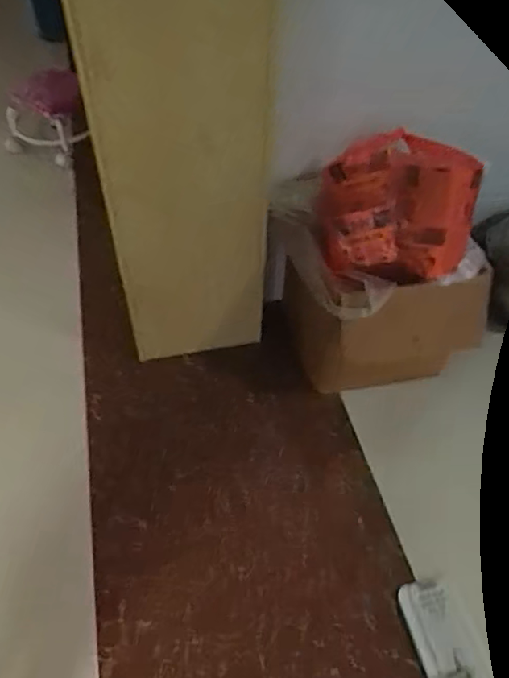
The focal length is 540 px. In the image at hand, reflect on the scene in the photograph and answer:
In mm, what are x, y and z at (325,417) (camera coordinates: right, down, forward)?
(156, 171, 1178)

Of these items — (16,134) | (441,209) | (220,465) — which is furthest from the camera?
(16,134)

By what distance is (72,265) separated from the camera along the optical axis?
191.0cm

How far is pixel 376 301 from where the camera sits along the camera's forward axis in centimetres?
95.0

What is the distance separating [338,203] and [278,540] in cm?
65.4

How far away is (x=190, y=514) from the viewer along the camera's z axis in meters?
1.101

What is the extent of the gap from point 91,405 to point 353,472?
628mm

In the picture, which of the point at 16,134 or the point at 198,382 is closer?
the point at 198,382

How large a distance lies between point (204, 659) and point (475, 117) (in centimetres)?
116.9

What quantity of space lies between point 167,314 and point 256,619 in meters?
0.707

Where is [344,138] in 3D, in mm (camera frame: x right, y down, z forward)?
(196, -438, 1177)

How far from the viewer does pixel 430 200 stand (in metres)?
0.906

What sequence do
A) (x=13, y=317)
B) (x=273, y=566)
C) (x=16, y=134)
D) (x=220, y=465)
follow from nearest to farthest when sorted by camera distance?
(x=273, y=566) < (x=220, y=465) < (x=16, y=134) < (x=13, y=317)

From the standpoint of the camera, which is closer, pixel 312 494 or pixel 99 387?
pixel 312 494

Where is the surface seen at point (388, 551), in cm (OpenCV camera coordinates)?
(24.8, 39.2, 99.7)

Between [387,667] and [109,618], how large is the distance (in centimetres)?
48.5

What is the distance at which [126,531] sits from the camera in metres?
1.070

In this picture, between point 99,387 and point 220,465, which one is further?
point 99,387

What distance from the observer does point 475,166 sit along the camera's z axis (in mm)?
875

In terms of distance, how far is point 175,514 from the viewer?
3.617ft

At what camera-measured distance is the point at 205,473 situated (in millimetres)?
1164

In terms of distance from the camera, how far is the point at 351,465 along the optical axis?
1.116m

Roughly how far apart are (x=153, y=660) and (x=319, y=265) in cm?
80.1
